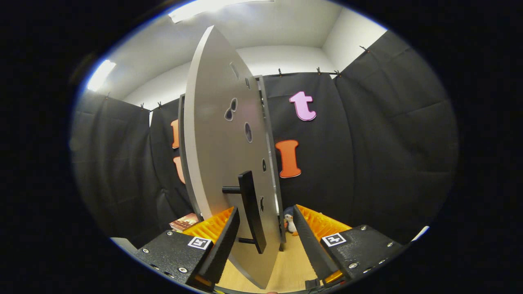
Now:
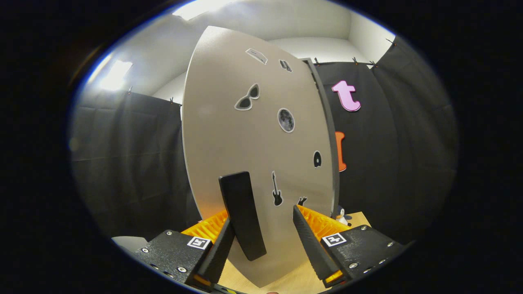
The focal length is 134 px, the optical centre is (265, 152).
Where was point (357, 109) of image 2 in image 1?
[312, 118]
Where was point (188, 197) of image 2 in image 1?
[158, 202]
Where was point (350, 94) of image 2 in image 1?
[307, 105]
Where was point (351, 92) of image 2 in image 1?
[308, 102]
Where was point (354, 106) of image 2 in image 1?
[310, 116]
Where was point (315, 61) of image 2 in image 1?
[278, 72]
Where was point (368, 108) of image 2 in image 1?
[323, 117]
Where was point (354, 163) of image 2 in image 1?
[308, 168]
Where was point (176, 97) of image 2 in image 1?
[146, 103]
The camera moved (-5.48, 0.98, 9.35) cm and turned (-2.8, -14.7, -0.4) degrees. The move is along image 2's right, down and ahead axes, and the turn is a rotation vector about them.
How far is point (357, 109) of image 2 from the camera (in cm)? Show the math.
Same point in image 1: (312, 118)
Lens distortion: too large to triangulate
Depth ≈ 75.5 cm
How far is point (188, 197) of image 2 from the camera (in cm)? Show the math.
Same point in image 1: (158, 202)
Lens distortion: too large to triangulate
Depth ≈ 101.1 cm
